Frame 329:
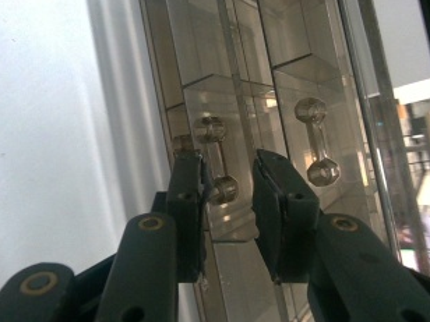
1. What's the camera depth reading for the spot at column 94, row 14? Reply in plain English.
In camera coordinates, the spot at column 94, row 14 has a depth of 15.2 cm.
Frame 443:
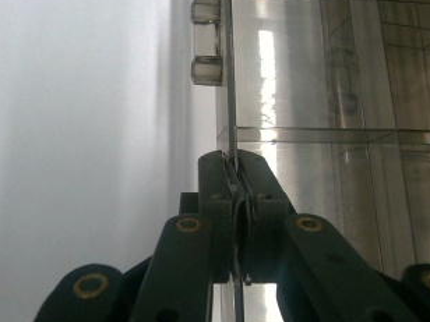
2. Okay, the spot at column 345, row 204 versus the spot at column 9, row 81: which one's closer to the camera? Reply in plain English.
Checking the spot at column 345, row 204 against the spot at column 9, row 81, the one with less depth is the spot at column 9, row 81.
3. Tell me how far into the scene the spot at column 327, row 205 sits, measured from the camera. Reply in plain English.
The distance between the camera and the spot at column 327, row 205 comes out to 16.3 cm.
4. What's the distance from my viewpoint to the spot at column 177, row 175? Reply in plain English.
The distance between the lens and the spot at column 177, row 175 is 15.0 cm.
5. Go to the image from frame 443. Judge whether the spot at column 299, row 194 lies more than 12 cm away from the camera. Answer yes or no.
Yes
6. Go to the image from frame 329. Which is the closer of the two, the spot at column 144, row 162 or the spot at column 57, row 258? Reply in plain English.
Looking at the spot at column 144, row 162 and the spot at column 57, row 258, the camera sits closer to the spot at column 57, row 258.
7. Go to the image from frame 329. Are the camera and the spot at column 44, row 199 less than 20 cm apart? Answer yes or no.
Yes
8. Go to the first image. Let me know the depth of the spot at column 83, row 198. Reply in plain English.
The spot at column 83, row 198 has a depth from the camera of 13.4 cm.
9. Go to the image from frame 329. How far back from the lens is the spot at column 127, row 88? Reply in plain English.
The depth of the spot at column 127, row 88 is 16.2 cm.
